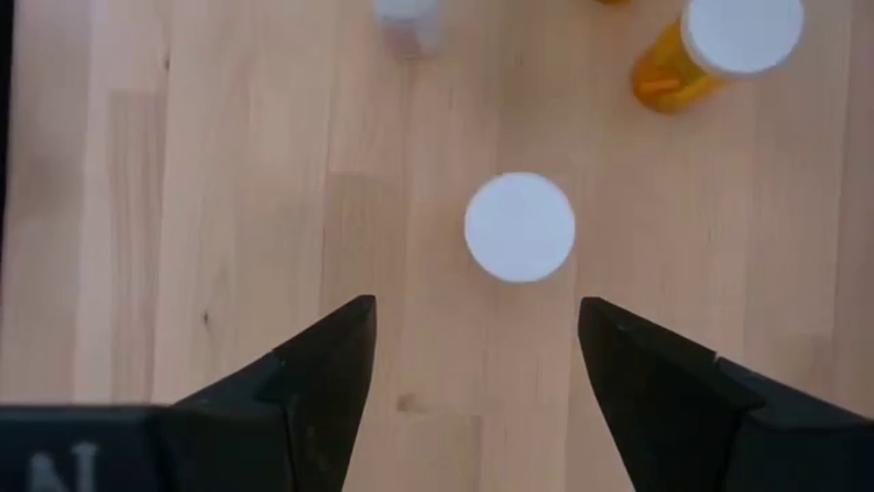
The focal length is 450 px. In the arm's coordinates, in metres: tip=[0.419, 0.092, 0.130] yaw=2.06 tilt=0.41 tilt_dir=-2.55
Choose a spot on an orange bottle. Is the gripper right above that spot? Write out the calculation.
Orange bottle: pixel (519, 226)
Where the gripper would land: (466, 294)
Gap right in the image ≈ 0.020 m
Gap up in the image ≈ 0.030 m
Image right, in the arm's axes = (cos(yaw), sin(yaw)) = (cos(2.06), sin(2.06)) = (-0.470, 0.883)
Image up, in the arm's axes = (-sin(yaw), cos(yaw)) = (-0.883, -0.470)
Move = gap right × image right + gap up × image up = 0.020 × (-0.470, 0.883) + 0.030 × (-0.883, -0.470) = (-0.036, 0.004) m
Goal = tip + move = (0.419, 0.092) + (-0.036, 0.004) = (0.383, 0.096) m
Distance to move = √((-0.036)² + 0.004²) = 0.036 m
Lined up (within 0.02 m)? 0.036 ≥ 0.02, so no
